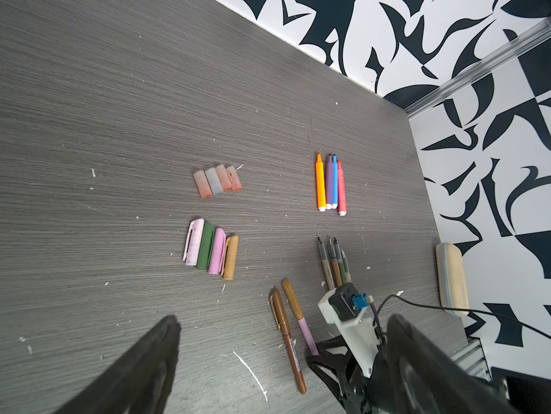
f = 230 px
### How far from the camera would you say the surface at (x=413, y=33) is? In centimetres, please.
Around 58.8 centimetres.

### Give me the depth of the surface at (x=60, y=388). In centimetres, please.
Around 22.5 centimetres.

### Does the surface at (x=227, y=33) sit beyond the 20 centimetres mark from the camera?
Yes.

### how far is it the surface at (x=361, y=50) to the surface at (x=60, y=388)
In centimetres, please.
Around 81.5 centimetres.

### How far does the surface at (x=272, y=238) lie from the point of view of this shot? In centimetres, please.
Around 38.6 centimetres.

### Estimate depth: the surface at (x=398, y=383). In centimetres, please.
Around 8.6 centimetres.

